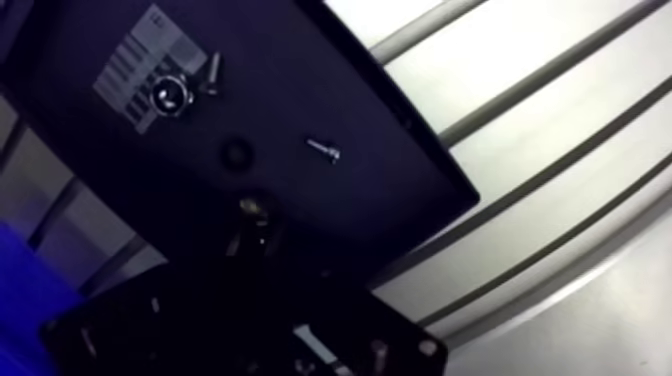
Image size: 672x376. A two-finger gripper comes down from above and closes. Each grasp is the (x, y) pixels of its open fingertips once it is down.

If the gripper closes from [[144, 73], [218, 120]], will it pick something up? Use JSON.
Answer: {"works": true}

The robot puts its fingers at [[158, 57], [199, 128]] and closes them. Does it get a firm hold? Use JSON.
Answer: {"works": true}

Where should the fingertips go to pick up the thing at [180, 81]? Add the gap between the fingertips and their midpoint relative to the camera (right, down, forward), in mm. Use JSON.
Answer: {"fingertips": [[154, 31], [214, 149]], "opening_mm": 59, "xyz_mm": [-63, -46, 150]}

